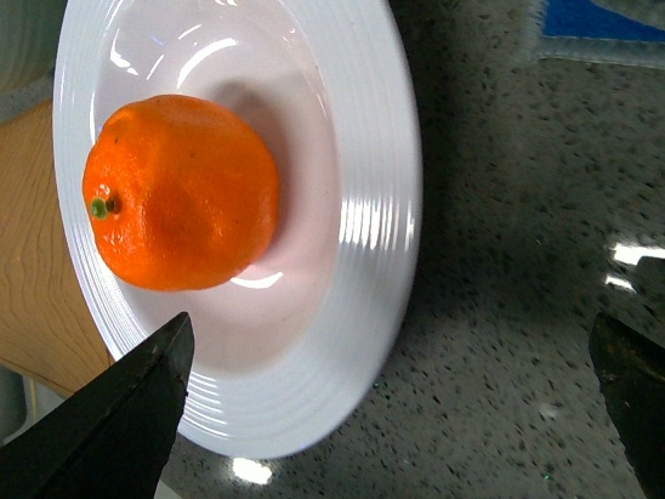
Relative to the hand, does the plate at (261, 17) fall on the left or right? Left.
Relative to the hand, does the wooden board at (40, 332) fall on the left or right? Left.
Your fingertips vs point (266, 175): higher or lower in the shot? Lower.
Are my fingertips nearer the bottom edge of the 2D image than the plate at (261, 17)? Yes.
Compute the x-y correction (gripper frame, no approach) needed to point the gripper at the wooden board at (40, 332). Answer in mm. 242 mm left and 194 mm down.
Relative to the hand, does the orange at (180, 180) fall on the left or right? Left.
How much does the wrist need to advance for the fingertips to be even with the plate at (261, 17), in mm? 109 mm.
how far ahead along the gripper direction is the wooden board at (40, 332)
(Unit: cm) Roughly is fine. 20 cm.
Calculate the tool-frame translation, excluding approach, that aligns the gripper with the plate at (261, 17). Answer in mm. 37 mm left and 45 mm up.
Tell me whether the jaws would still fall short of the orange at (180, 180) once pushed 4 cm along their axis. Yes.
